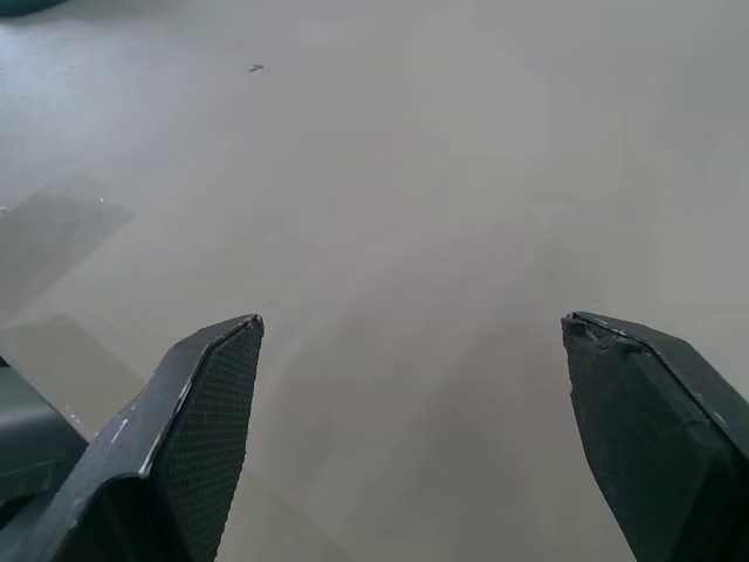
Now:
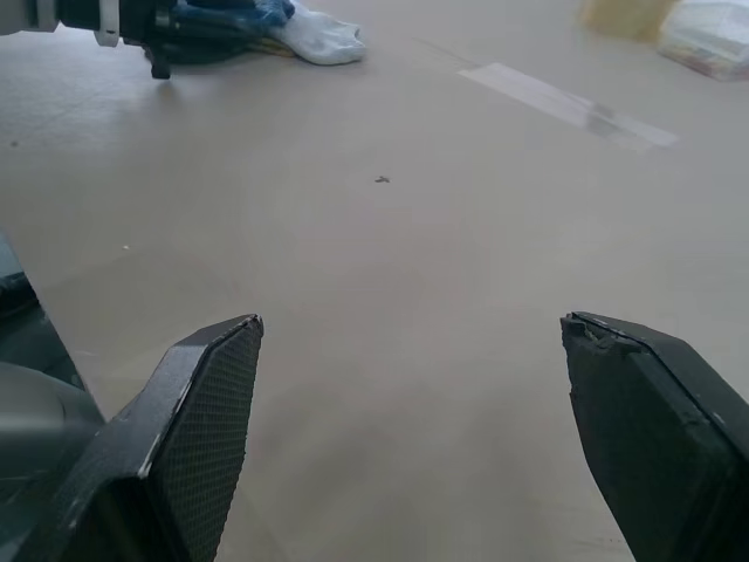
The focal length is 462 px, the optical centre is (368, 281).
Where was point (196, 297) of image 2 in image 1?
[85, 232]
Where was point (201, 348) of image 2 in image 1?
on the gripper
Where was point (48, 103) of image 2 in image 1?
out of view
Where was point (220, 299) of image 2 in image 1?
[108, 225]
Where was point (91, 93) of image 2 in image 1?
out of view
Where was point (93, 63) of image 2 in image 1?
out of view
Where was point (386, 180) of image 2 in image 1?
[259, 66]
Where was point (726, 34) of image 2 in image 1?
out of view
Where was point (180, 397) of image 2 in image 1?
on the gripper
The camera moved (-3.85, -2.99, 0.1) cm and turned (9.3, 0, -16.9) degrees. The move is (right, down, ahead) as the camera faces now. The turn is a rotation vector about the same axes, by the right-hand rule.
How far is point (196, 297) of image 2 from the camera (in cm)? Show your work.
In image 1: (85, 232)
Lens distortion: small
With the camera's turn undone = (85, 232) rotated by (-9.3, 0, 16.9) degrees = (105, 227)
Shift in x = 105 - 196 = -91 px
Pixels from centre = 105 - 368 = -263 px
Depth = (focal length * move right - pixels from centre * move ahead) / shift = (462 * (-3.85) - (-263) * 0.1) / (-91) = (-1778.7 - (-26.3)) / (-91) = -1752.4 / (-91) = 19.3 cm
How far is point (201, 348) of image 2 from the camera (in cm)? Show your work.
In image 1: it moves with the camera, so can't triangulate
Depth by eye: about 7.5 cm
